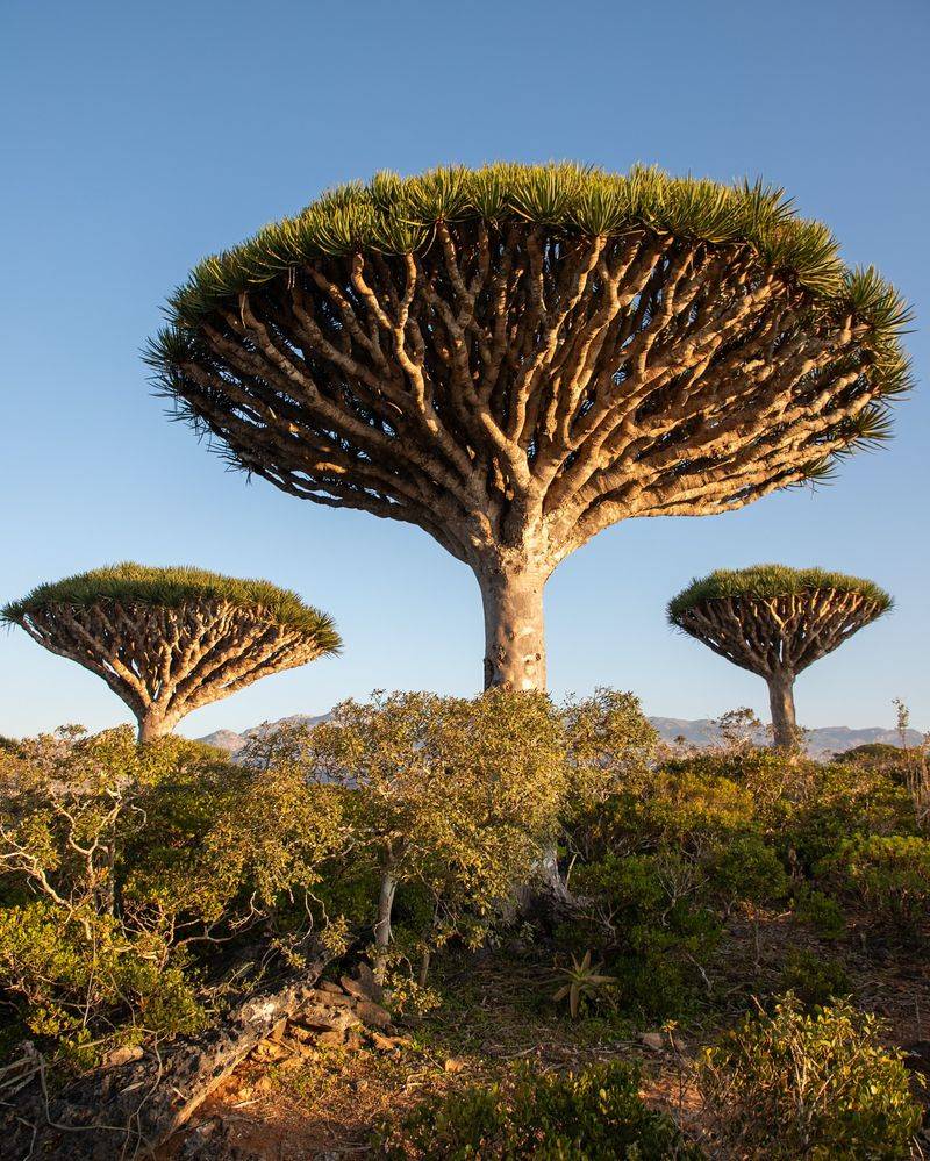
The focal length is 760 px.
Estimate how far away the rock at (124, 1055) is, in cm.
446.1
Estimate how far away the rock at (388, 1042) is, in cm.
520.3
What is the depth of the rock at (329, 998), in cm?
542.2
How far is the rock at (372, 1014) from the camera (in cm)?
546.9
